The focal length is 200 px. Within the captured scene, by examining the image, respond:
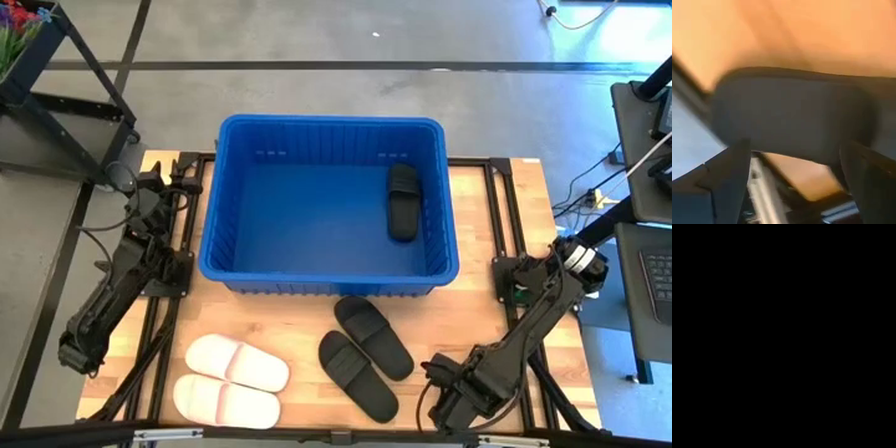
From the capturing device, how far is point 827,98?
0.526 ft

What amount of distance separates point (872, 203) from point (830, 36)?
134 mm

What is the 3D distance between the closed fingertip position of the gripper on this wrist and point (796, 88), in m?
0.066

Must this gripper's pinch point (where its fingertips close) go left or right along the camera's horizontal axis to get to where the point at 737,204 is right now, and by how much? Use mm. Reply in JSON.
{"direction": "left", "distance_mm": 26}

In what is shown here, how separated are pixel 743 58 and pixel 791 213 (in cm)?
19.8

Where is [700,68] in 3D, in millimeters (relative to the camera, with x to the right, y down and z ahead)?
(-78, -40, 185)

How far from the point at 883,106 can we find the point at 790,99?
0.070 meters

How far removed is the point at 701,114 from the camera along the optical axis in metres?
0.200

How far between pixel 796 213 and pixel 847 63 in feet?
0.631

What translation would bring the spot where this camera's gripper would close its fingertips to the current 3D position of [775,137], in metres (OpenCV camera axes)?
(-0.016, 0.005, 0.077)

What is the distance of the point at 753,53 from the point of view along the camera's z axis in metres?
0.176

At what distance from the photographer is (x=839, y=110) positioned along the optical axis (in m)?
0.160

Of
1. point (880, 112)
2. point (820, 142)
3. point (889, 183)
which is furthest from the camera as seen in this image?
point (820, 142)

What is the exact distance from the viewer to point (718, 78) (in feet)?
0.619

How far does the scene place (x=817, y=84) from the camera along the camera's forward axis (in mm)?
159

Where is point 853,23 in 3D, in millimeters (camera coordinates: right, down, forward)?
(56, -72, 162)

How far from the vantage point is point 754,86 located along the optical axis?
0.557 feet

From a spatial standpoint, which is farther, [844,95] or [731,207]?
[844,95]

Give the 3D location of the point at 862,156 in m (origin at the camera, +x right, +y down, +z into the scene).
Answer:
(0.030, 0.017, 0.078)

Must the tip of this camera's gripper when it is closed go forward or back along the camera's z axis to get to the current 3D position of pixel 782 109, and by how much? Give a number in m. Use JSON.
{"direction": "forward", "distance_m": 0.065}

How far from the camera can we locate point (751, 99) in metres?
0.175

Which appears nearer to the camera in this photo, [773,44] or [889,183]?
[889,183]

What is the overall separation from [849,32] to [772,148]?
122 millimetres

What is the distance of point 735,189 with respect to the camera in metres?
0.072

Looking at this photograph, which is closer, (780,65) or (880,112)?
(880,112)

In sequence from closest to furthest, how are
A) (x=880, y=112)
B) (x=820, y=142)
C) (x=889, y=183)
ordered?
(x=889, y=183) < (x=880, y=112) < (x=820, y=142)

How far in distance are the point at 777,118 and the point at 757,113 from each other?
0.018 metres
